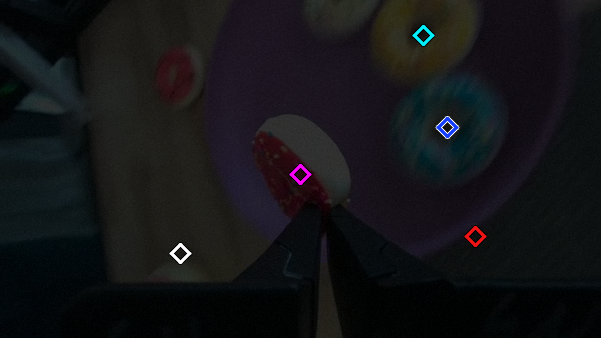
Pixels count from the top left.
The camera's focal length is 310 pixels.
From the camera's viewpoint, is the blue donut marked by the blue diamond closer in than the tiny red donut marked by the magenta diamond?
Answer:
No.
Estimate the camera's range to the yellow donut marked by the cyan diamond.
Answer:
14.2 cm.
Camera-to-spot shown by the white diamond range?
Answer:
25.9 cm.
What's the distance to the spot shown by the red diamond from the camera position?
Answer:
14.4 cm.
